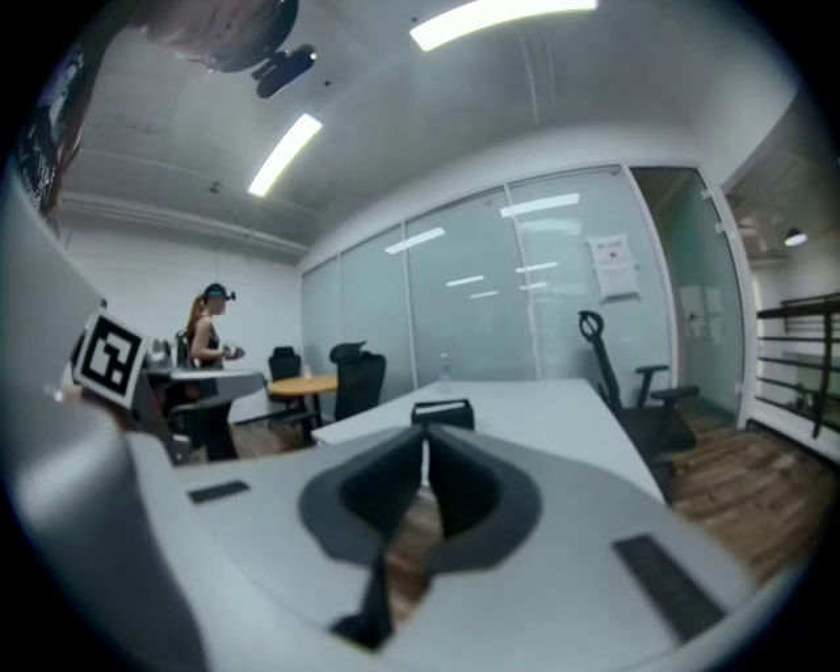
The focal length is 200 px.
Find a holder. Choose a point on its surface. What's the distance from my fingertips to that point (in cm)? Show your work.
Where the fingertips would meet: at (412, 424), depth: about 10.7 cm
Holder: at (441, 416), depth: about 58.6 cm
Ahead = object depth - fingertip depth = 58.6 - 10.7 = 47.9 cm
Right of the fingertips: about 5.9 cm
Down from the fingertips: about 21.3 cm
Straight-line distance = sqrt(ahead^2 + right^2 + down^2) = sqrt(47.9^2 + 5.9^2 + 21.3^2) = 52.8 cm
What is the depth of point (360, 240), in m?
2.29
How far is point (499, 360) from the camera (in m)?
1.50
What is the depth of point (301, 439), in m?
1.95
